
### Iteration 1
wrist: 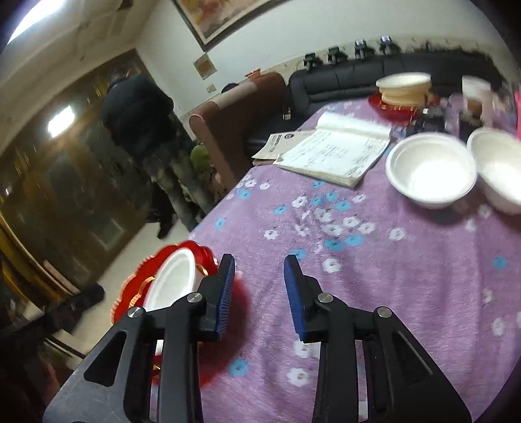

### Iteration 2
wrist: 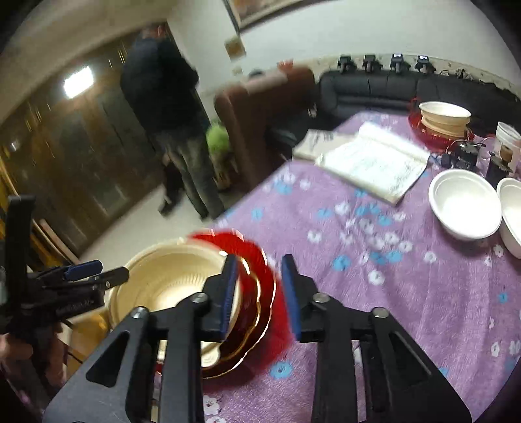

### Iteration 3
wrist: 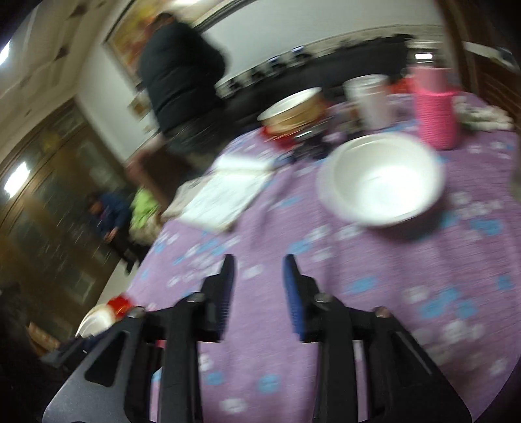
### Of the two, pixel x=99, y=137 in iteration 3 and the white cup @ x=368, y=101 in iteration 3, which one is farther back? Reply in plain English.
Looks like pixel x=99, y=137 in iteration 3.

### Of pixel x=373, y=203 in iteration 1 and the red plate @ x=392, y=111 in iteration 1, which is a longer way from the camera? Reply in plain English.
Farther: the red plate @ x=392, y=111 in iteration 1

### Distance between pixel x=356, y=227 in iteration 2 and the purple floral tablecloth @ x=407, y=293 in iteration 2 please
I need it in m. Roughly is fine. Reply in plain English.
Straight line: 0.12 metres.

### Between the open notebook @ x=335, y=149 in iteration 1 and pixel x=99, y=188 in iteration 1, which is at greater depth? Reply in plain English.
Looks like pixel x=99, y=188 in iteration 1.

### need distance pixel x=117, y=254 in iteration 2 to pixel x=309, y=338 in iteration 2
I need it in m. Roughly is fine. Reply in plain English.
2.27 metres

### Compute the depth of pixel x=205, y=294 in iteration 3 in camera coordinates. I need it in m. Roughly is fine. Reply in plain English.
Its depth is about 0.08 metres.

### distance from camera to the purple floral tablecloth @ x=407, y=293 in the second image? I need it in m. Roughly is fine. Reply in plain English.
Maybe 0.16 metres.

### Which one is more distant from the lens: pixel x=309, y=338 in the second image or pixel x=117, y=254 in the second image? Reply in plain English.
Pixel x=117, y=254 in the second image is the more distant one.

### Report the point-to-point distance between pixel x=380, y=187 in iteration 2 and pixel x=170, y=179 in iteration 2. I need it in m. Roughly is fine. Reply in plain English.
2.24 metres or so.

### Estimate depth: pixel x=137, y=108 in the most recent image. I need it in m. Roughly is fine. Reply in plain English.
Roughly 1.89 metres from the viewpoint.

